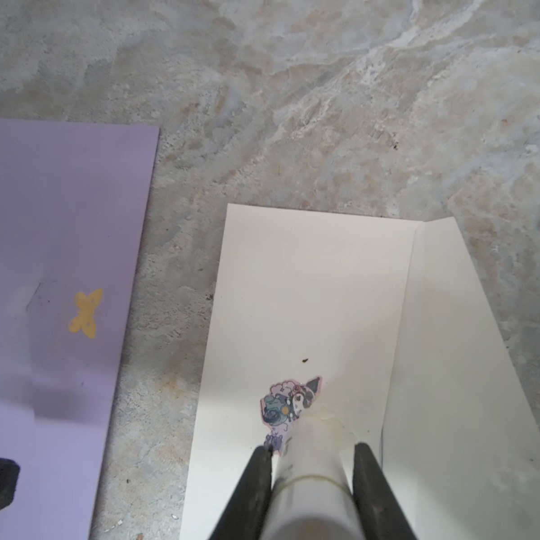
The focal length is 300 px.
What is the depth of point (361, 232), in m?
0.169
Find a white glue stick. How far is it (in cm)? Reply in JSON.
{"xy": [312, 510], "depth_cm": 6.6}
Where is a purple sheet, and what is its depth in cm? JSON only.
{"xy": [15, 379], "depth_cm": 16.3}
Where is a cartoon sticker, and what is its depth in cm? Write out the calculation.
Pixel: (291, 396)
Opposite edges: (267, 394), (299, 415)
Span in the image = √((299 - 267)² + (415 - 394)²) = 38 px
Real span ≈ 1.9 cm
Depth = focal length · real span / span in the image = 300 · 1.9 / 38 = 15.0 cm
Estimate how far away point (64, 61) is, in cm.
20.4
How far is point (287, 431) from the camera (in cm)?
15.1
